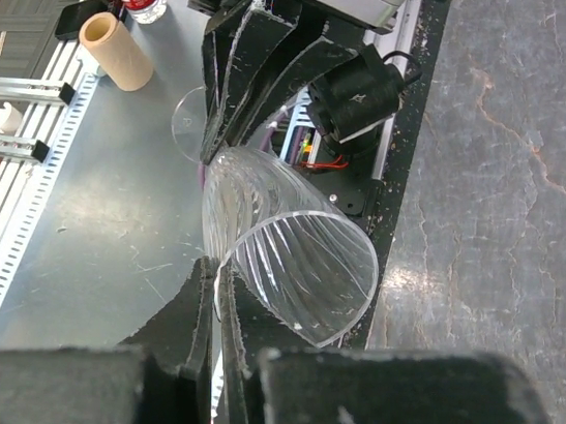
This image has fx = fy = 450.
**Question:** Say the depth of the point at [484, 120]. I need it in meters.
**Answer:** 0.553m

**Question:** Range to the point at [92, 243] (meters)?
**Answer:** 0.592m

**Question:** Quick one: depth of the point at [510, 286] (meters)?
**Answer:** 0.483m

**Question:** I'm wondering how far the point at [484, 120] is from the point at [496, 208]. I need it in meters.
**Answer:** 0.110m

